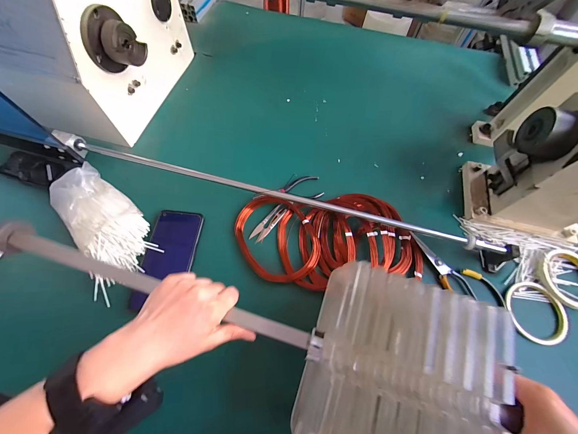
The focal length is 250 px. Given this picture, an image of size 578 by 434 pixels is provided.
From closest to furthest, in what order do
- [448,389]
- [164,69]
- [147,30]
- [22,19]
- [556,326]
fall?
[448,389]
[22,19]
[556,326]
[147,30]
[164,69]

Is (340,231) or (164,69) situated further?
(164,69)

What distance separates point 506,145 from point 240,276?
17.28 inches

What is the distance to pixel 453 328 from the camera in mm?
261

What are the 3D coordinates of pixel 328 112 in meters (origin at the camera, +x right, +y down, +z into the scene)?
(0.089, -0.237, 0.572)

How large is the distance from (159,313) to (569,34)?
2.103ft

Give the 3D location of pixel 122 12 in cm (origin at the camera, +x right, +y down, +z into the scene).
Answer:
(-27.1, -33.2, 40.9)

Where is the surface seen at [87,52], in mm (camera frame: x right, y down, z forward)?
(-295, -240, 368)

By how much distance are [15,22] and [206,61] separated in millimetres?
356

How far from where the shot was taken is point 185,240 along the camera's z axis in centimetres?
40.9

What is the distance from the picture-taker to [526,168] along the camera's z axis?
1.262ft

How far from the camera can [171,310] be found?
246mm

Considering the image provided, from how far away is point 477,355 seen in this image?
0.811 ft

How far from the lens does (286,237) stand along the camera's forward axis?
0.429 m

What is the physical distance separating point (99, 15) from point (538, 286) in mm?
804

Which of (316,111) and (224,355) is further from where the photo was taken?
(316,111)

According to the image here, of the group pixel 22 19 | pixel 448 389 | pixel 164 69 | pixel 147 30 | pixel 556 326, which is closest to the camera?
pixel 448 389

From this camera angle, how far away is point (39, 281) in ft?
1.308

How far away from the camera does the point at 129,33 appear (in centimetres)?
39.1

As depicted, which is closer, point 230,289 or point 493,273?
point 230,289

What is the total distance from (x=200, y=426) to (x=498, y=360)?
16.22 inches

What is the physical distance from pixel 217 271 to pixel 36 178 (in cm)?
37.5

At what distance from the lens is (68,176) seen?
413mm
